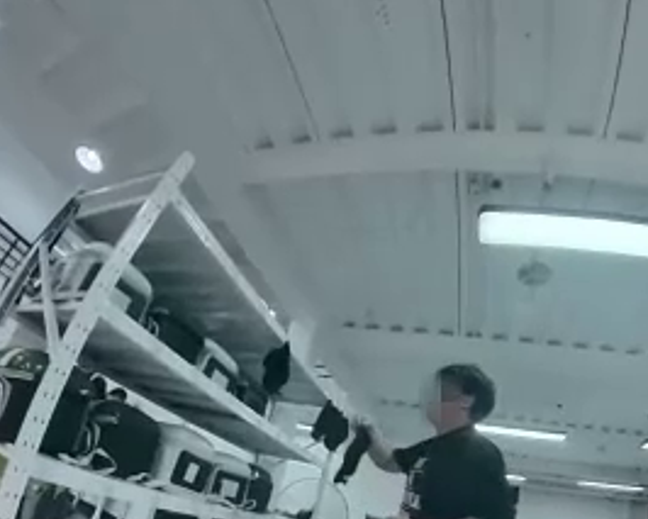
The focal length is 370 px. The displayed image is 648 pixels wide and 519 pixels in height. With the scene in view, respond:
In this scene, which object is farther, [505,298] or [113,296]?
[505,298]

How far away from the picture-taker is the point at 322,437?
2.105 metres

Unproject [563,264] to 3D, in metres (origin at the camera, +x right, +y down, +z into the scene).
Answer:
(1.554, -0.051, 2.179)

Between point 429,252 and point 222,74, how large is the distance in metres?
1.653

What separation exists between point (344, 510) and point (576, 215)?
2.957 m

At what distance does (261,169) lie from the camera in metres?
2.194

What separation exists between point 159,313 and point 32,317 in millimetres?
442

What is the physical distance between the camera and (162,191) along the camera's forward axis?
3.637 feet

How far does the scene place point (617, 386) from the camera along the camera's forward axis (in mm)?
2878

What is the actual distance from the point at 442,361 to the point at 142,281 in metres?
3.091

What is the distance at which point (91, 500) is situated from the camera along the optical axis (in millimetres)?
3209

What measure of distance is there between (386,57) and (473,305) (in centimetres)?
192.1

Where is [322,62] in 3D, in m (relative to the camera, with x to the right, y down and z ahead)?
(-0.017, -0.947, 1.785)

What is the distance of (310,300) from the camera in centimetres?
318.1

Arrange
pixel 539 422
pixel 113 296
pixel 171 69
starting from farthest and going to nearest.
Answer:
pixel 539 422 > pixel 171 69 > pixel 113 296

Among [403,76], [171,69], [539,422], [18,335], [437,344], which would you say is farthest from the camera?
[539,422]

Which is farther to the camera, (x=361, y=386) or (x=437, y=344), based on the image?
(x=361, y=386)

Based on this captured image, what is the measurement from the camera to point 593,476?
388.6 cm

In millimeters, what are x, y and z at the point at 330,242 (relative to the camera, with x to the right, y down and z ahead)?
(43, -127, 2767)

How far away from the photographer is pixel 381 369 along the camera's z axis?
4.049 m

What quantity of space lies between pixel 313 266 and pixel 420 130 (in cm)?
145.6

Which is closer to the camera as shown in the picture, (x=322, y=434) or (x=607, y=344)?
(x=322, y=434)

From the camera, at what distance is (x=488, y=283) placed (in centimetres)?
255.3
